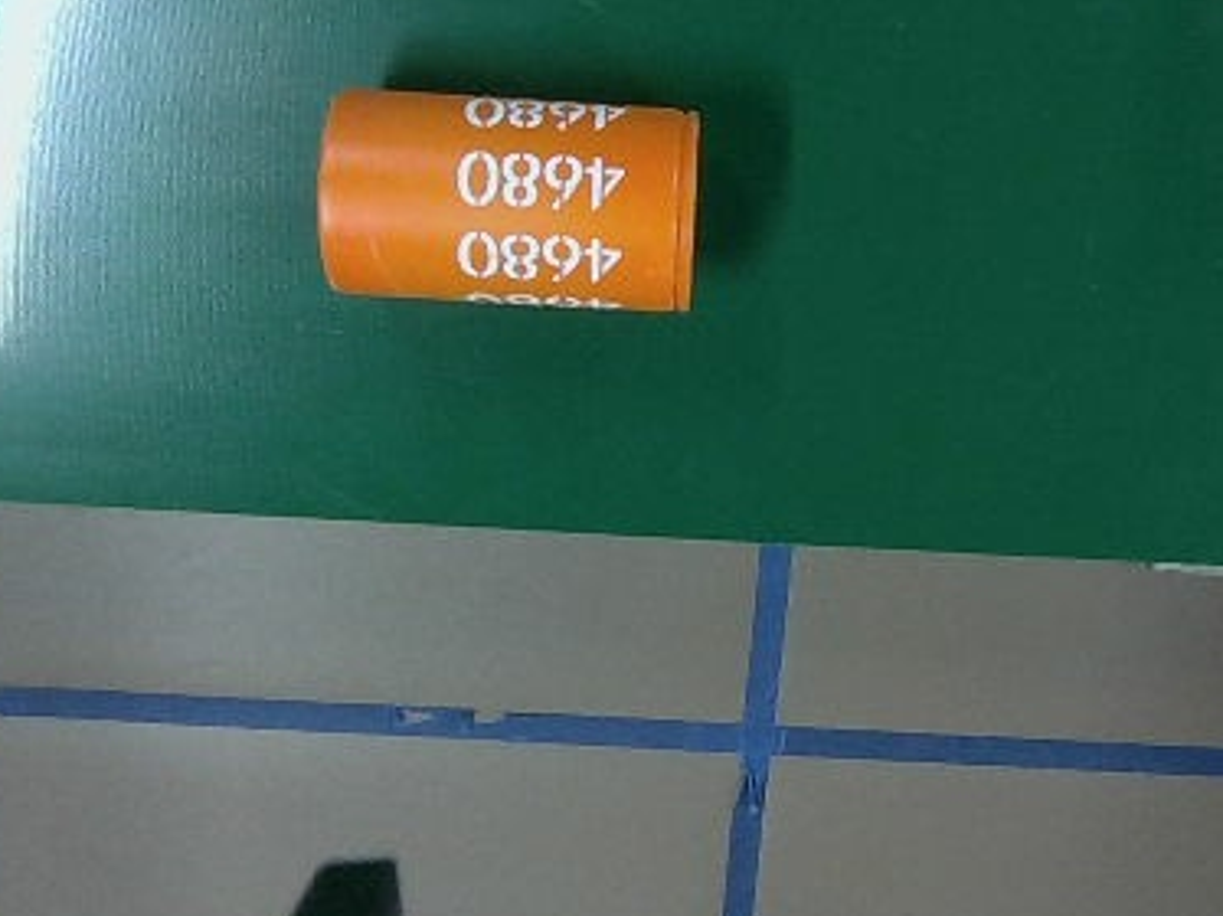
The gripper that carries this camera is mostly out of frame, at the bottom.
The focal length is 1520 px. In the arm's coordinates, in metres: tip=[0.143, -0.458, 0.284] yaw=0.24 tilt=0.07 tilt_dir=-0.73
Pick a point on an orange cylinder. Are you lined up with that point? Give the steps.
Orange cylinder: at (456, 197)
Spot straight below the gripper: (756, 423)
Error right in the picture ≈ -0.064 m
Error up in the picture ≈ 0.061 m
Picture right, in the arm's axes = (cos(yaw), sin(yaw)) = (cos(0.24), sin(0.24)) = (0.971, 0.238)
Picture up, in the arm's axes = (-sin(yaw), cos(yaw)) = (-0.238, 0.971)
Move = error right * picture right + error up * picture up = -0.064 * (0.971, 0.238) + 0.061 * (-0.238, 0.971) = (-0.077, 0.044) m
Target = tip + move = (0.143, -0.458) + (-0.077, 0.044) = (0.066, -0.414) m
Length of the move = sqrt((-0.077)^2 + 0.044^2) = 0.089 m
Lined up (within 0.02 m)? 0.089 >= 0.02, so no
